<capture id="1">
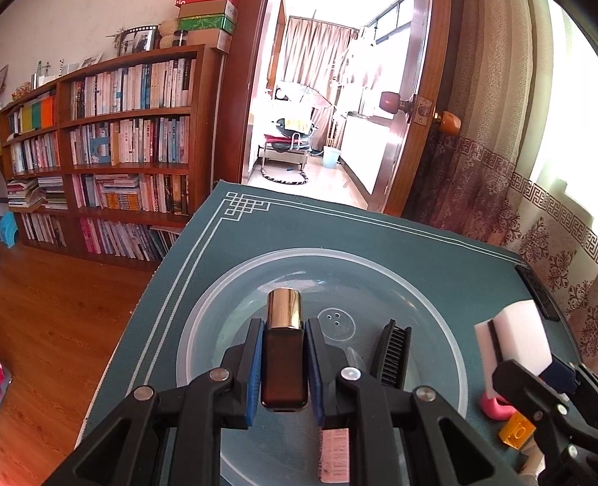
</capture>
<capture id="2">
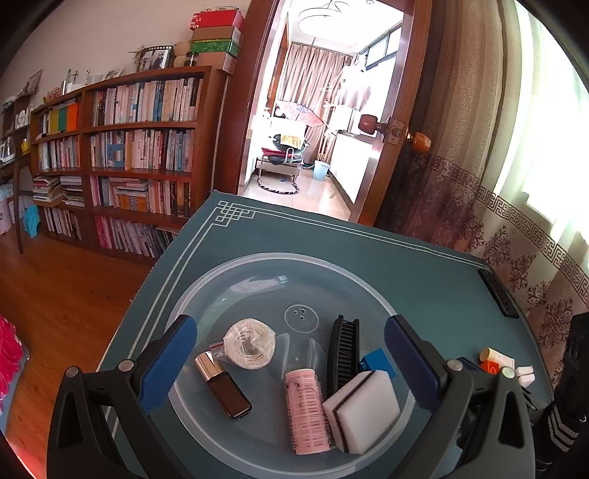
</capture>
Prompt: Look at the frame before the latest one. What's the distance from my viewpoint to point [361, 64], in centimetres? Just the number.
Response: 188.5

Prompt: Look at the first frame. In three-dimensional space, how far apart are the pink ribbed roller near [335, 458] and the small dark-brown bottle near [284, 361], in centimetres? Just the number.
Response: 8.1

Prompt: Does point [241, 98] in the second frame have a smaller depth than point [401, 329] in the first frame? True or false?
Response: false

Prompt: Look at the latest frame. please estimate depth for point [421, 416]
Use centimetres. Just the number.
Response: 15.4

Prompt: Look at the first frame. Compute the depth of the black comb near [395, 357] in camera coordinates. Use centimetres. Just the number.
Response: 18.1

